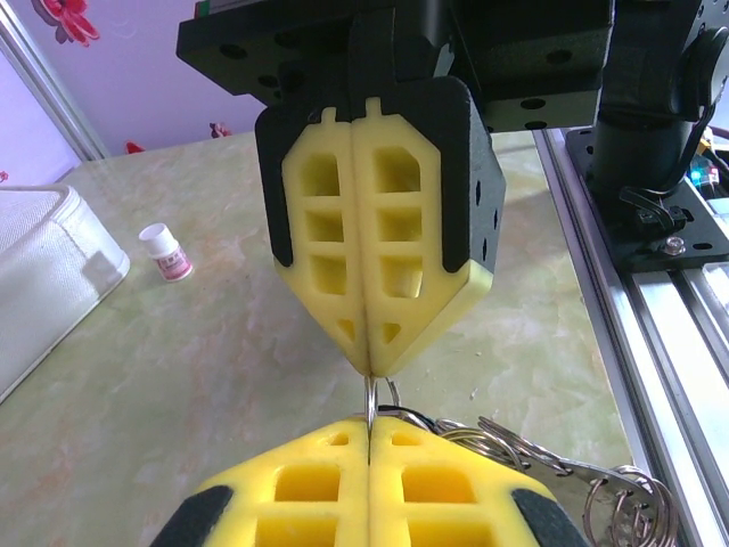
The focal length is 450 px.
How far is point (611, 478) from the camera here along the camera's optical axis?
203mm

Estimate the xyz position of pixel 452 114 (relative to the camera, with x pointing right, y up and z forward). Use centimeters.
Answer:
(1.7, 3.1, 8.8)

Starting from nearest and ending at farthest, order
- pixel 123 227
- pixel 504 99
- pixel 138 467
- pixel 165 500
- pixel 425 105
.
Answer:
pixel 425 105 → pixel 504 99 → pixel 165 500 → pixel 138 467 → pixel 123 227

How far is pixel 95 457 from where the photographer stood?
0.294m

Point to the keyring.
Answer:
[525, 448]

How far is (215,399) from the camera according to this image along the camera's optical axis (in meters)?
0.307

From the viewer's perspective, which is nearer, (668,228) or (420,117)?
(420,117)

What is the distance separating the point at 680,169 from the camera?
12.63 inches

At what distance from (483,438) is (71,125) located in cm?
82.2

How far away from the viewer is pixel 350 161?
0.099 m

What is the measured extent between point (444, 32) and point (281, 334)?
0.276 meters

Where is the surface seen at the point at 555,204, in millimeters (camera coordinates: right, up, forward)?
(163, 58, 380)

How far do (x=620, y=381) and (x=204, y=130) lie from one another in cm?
70.6

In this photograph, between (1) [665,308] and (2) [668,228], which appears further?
(2) [668,228]

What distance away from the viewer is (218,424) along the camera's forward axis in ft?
0.955

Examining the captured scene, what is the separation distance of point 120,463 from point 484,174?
0.977ft

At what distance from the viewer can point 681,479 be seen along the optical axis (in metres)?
0.208

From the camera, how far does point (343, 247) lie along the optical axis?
0.105 metres
